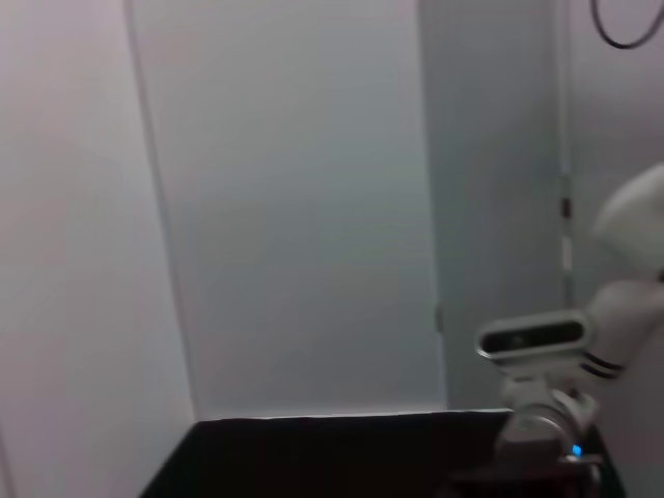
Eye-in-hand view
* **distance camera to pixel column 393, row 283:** 92.5 cm
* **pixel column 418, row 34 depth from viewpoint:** 83.8 cm
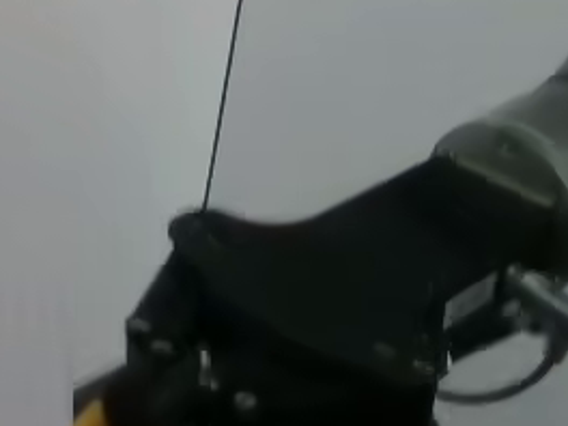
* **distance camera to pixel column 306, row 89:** 88.8 cm
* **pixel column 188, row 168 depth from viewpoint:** 88.1 cm
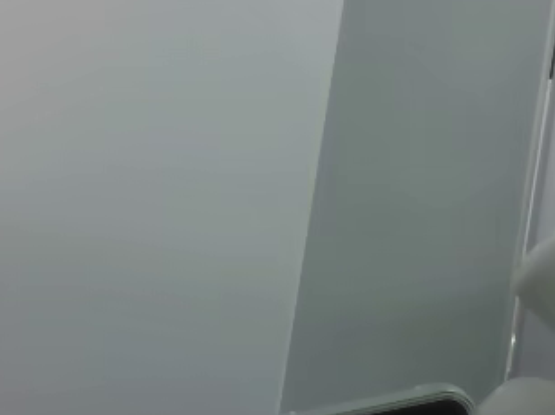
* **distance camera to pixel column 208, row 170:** 91.5 cm
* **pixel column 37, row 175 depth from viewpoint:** 89.7 cm
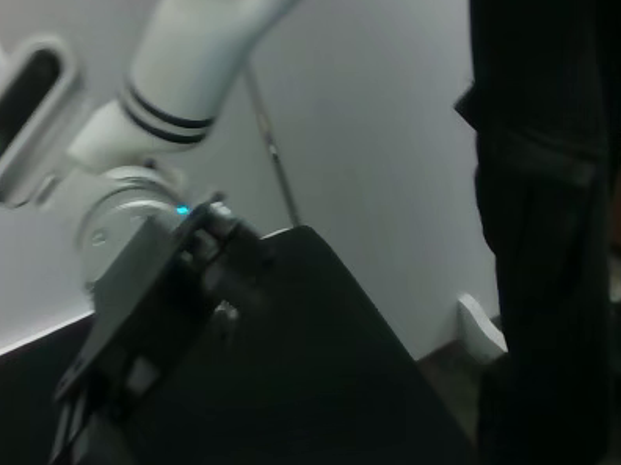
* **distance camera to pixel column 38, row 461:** 72.7 cm
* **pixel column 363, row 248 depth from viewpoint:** 159.8 cm
